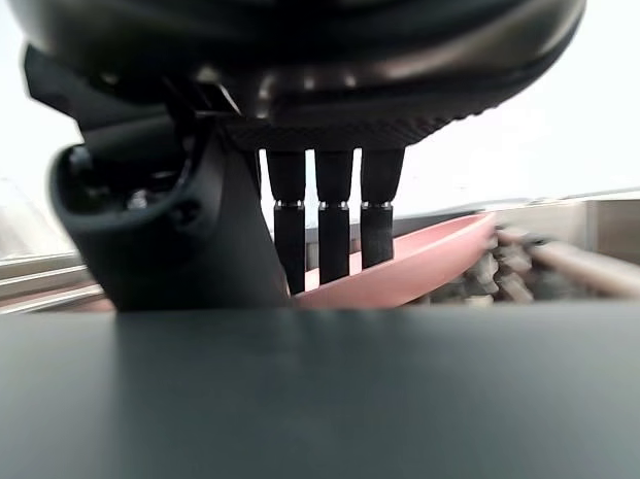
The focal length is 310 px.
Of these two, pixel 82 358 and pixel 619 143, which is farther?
pixel 619 143

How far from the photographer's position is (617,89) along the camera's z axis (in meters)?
0.35

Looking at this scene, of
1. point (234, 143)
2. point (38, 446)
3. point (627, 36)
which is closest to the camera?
point (38, 446)

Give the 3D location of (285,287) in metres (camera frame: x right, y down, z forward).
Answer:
(-0.009, 0.013, 0.083)

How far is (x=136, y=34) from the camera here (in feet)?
0.14

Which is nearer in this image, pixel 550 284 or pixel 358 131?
pixel 358 131

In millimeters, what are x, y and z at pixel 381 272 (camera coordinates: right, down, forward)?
(23, 12, 113)

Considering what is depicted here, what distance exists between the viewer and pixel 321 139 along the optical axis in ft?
0.25

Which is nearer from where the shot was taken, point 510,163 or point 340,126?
point 340,126

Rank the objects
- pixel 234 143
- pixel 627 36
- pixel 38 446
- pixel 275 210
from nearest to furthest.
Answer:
pixel 38 446, pixel 234 143, pixel 275 210, pixel 627 36

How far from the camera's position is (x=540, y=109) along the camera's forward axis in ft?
1.26

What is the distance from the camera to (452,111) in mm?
57

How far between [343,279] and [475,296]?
0.09 meters

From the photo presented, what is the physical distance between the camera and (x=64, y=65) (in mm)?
49

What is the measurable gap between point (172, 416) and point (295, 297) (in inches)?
2.41

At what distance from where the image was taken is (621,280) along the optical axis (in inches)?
4.16

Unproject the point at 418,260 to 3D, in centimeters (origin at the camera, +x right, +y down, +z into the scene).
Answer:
(3.9, 0.8, 12.2)

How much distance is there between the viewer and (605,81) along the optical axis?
0.36m

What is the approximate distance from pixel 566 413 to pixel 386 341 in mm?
23

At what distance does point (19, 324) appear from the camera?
0.226 feet

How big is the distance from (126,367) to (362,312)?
4.1 cm

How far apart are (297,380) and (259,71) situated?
4.6cm

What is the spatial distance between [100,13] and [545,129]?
0.47 meters
